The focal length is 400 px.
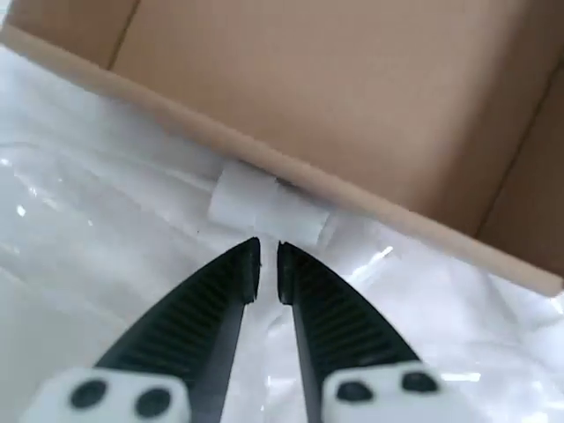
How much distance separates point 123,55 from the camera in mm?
157

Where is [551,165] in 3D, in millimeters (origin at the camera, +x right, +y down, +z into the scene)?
(85, -15, 131)

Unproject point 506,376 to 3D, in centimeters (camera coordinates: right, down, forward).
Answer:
(8.0, 6.2, 14.9)

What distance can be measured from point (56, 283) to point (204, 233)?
0.200 ft

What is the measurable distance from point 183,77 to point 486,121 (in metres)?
0.12

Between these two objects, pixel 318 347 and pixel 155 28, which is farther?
pixel 155 28

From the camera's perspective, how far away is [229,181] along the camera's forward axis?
0.13 meters

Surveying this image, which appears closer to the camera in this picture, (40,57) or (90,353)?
(40,57)

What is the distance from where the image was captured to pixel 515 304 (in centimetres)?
14.7

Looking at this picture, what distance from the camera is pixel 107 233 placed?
0.511ft

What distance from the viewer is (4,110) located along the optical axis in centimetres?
16.0

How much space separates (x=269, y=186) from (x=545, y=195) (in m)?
0.09

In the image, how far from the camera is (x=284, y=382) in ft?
0.50

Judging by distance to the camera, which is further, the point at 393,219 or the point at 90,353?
the point at 90,353

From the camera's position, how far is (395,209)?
0.10 m

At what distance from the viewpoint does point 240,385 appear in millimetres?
153

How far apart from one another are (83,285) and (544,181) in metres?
0.17

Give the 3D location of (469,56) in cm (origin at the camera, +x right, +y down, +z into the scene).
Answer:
(6.8, -5.9, 15.2)

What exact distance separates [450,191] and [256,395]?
10.7 cm

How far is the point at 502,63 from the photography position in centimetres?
15.2
